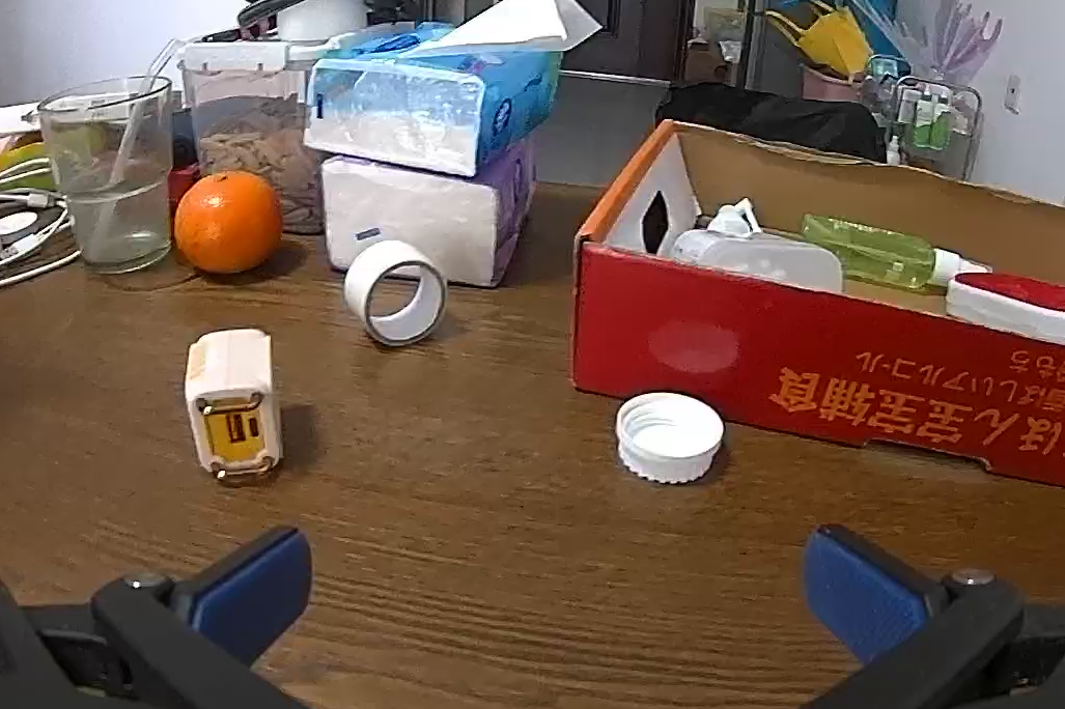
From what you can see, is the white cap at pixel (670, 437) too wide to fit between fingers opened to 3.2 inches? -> No.
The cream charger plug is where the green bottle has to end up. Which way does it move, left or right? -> Left.
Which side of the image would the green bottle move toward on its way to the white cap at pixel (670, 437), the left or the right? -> Left.
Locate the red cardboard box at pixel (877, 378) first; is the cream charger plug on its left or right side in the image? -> Left.
